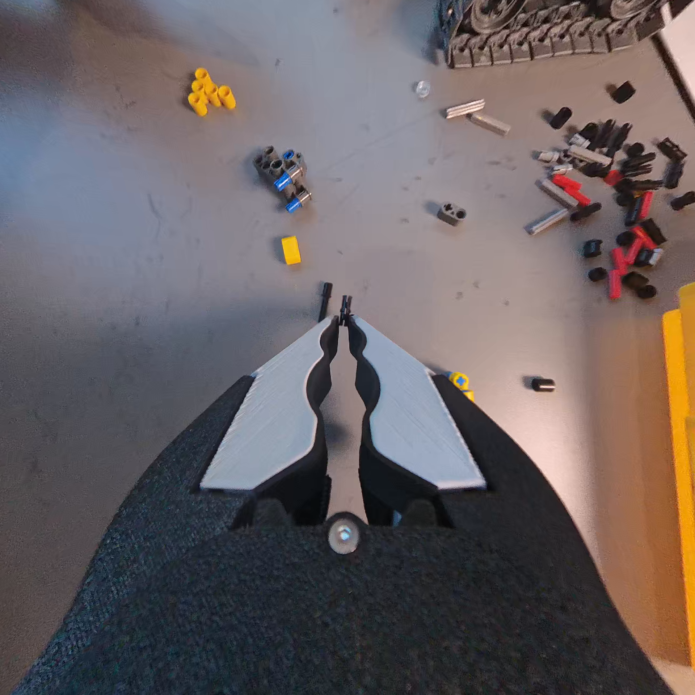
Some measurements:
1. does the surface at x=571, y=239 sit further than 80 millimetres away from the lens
Yep
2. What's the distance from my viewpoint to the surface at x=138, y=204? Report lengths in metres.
0.174 metres
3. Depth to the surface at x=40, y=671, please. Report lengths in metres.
0.040 metres
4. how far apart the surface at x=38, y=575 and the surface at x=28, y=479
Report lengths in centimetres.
5.1 centimetres
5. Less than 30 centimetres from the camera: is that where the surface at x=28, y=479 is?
Yep
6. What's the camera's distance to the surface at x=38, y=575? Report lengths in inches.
6.1 inches
